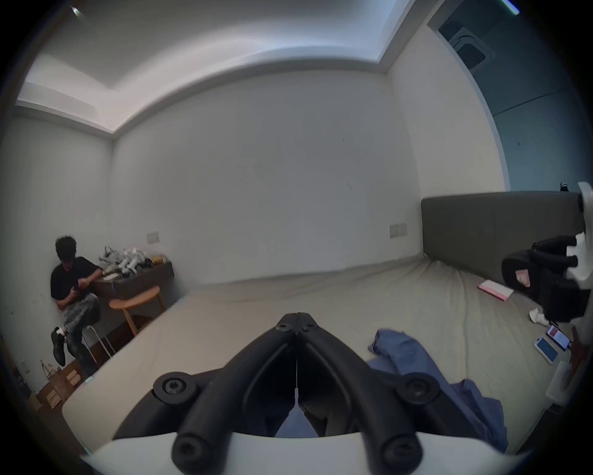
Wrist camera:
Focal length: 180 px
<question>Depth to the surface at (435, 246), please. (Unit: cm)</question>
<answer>approximately 112.5 cm</answer>
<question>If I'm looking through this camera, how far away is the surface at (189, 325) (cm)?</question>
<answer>approximately 74.0 cm</answer>
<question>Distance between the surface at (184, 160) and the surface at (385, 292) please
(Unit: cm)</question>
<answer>approximately 180.9 cm</answer>
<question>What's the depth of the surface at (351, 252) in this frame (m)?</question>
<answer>approximately 1.333 m</answer>
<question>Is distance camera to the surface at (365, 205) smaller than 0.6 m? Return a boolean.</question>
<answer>false</answer>
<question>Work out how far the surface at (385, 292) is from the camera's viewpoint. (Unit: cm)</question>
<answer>approximately 86.5 cm</answer>
